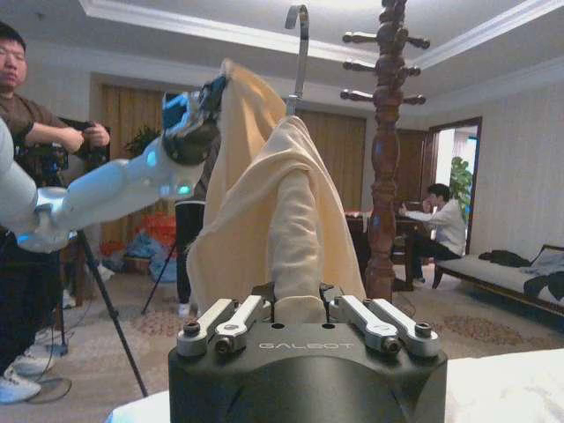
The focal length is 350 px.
The depth at the surface at 547,20 is 9.0 ft.
Of the two, the surface at 324,92 and the surface at 97,356, the one nearest the camera is the surface at 97,356.
The distance of the surface at 547,20 from the surface at 16,265 is about 13.0 ft.
The distance from the camera to the surface at 16,265 comes out to 5.1 ft.
The nearer to the camera, of the surface at 111,20 and the surface at 472,242, is the surface at 111,20.
